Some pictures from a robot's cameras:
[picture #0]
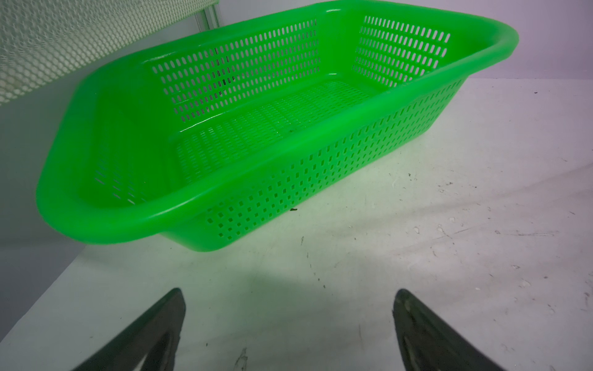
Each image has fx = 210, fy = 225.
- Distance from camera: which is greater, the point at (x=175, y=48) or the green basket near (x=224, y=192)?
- the point at (x=175, y=48)
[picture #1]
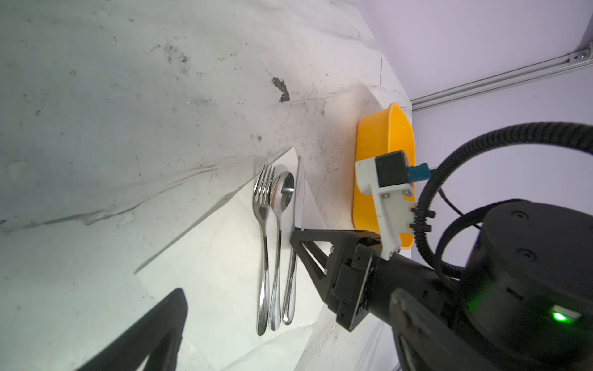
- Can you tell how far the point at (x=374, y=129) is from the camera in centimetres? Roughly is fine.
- about 36cm
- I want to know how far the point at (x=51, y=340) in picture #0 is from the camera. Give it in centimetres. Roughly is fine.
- about 15cm
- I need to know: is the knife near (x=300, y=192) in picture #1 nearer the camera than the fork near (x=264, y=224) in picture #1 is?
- no
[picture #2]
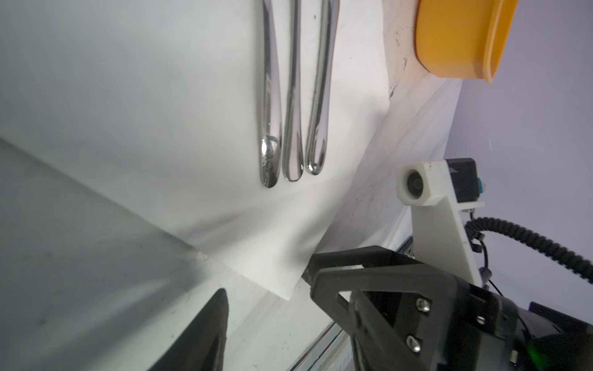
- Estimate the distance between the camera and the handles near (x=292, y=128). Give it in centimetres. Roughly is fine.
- about 12cm
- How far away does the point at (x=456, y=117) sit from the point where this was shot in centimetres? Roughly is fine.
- about 54cm
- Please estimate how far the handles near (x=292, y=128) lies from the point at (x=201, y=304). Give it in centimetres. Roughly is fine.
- about 10cm
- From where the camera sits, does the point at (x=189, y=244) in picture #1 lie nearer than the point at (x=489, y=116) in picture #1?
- yes
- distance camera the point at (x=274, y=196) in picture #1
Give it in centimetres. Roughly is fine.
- about 24cm
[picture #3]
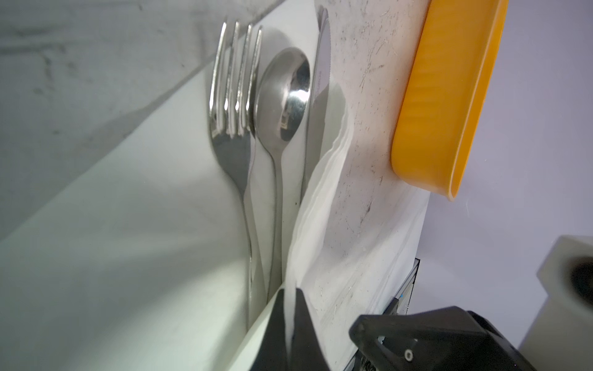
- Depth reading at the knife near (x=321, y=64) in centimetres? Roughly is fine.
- about 13cm
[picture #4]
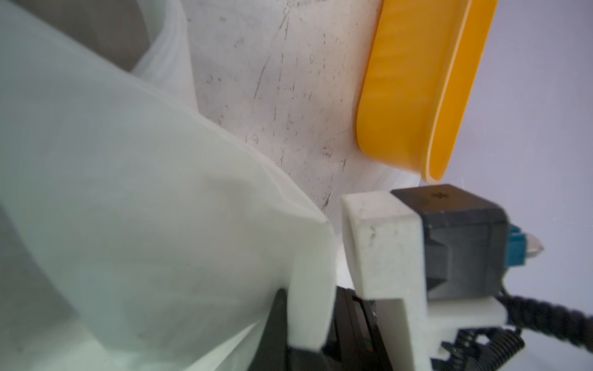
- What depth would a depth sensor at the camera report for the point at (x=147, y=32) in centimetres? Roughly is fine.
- about 7cm
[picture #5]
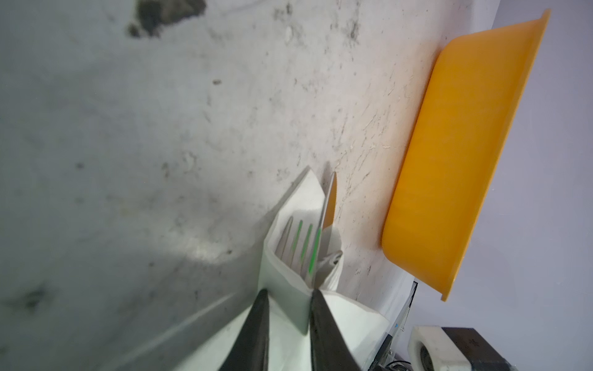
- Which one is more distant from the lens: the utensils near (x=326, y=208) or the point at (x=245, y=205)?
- the utensils near (x=326, y=208)
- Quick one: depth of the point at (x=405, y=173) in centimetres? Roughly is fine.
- about 20cm
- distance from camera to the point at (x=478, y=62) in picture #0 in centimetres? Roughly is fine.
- about 16cm
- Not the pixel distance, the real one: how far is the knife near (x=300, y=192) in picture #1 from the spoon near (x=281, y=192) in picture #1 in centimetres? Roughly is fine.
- about 3cm
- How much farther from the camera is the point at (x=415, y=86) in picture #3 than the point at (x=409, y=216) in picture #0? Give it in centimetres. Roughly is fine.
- 5cm
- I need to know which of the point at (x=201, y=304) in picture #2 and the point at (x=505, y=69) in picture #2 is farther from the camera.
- the point at (x=505, y=69) in picture #2
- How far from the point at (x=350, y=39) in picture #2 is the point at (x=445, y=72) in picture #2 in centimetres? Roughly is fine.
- about 17cm
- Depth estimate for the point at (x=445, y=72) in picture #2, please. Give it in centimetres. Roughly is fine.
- about 24cm
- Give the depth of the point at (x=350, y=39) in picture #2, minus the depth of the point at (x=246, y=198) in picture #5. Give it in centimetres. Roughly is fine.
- 6cm
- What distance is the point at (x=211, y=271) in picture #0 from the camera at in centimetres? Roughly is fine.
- about 17cm
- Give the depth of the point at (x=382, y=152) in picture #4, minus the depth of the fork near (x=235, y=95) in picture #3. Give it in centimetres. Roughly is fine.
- 9cm
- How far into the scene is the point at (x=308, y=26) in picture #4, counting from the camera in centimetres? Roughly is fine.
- about 13cm
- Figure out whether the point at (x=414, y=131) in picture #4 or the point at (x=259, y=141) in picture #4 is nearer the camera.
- the point at (x=259, y=141) in picture #4
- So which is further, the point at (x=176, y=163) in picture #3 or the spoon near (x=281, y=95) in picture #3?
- the spoon near (x=281, y=95) in picture #3
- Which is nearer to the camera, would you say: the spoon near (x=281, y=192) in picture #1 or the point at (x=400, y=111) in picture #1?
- the spoon near (x=281, y=192) in picture #1
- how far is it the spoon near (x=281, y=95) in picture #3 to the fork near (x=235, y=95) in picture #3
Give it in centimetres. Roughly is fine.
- about 2cm
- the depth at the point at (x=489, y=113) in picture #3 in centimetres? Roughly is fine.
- about 51cm
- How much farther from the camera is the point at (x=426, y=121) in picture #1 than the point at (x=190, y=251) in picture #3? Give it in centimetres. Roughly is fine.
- 63cm
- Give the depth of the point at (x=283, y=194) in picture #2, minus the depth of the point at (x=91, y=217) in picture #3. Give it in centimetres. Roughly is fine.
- 6cm
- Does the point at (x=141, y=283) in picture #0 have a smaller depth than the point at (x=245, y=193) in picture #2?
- no
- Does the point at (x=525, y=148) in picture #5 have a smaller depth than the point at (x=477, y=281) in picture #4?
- no
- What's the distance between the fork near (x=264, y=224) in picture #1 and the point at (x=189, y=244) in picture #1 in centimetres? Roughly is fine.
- about 8cm
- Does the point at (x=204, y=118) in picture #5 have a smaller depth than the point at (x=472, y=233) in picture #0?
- yes
